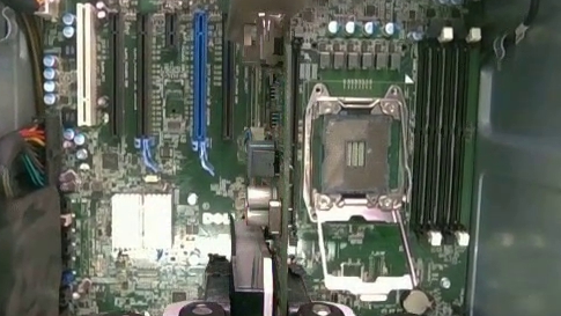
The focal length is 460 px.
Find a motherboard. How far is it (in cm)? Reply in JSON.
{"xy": [152, 210], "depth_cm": 33.7}
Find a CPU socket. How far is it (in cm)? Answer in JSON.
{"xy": [354, 155], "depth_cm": 33.9}
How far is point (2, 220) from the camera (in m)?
0.243
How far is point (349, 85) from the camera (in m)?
0.335
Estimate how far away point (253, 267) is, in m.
0.135
